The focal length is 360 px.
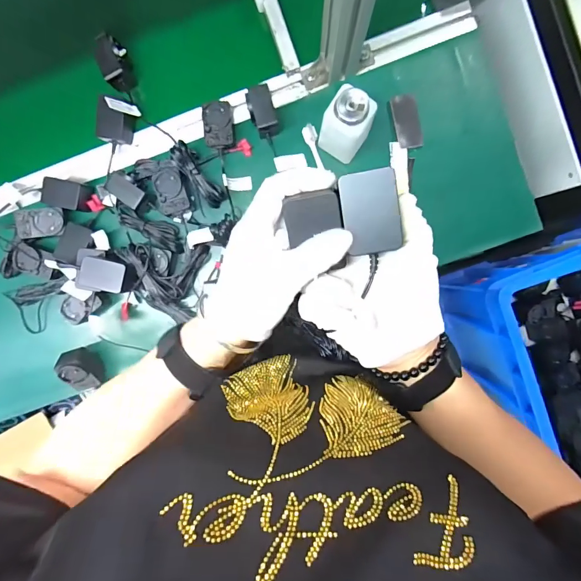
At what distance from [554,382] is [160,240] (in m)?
0.715

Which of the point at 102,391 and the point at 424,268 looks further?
the point at 102,391

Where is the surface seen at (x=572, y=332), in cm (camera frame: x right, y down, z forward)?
(50.5, 7.5, 64.5)

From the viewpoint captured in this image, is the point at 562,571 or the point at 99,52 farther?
the point at 99,52

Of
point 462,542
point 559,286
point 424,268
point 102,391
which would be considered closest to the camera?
point 462,542

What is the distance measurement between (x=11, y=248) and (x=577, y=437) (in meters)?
0.986

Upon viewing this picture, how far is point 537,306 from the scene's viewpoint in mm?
648

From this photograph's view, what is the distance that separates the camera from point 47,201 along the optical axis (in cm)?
52.2

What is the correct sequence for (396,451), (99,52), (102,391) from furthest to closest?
(99,52)
(102,391)
(396,451)

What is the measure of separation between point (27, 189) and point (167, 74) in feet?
0.878

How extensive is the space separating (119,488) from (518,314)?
68.7cm

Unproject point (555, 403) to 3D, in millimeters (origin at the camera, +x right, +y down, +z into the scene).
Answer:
(480, 205, 655)

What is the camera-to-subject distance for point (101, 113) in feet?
1.604

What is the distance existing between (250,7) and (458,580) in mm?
636

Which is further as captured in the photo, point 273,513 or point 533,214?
point 533,214

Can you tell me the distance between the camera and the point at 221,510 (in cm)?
17.6

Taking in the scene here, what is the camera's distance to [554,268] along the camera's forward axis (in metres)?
0.505

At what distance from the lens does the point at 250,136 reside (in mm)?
520

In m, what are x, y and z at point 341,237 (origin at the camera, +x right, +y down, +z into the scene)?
(0.035, -0.037, 0.251)

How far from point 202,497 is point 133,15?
0.606 m

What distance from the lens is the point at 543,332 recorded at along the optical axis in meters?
0.655

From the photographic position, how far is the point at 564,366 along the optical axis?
0.643 meters

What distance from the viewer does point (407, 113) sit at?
0.504 m
